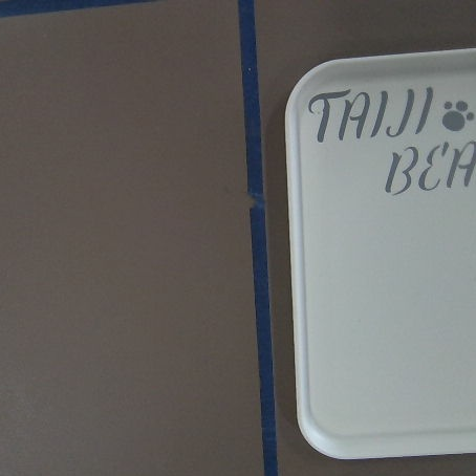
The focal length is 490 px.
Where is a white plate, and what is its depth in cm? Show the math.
Location: (396, 222)
Endpoints: (394, 56), (394, 455)
Size in pixels = 455 - 56 = 399 px
Real size ≈ 26.9 cm
Distance = focal length × real size / size in pixels = 490 × 26.9 / 399 = 33.0 cm
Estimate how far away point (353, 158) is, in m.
0.317
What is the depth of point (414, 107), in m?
0.310
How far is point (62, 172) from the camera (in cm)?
33.1
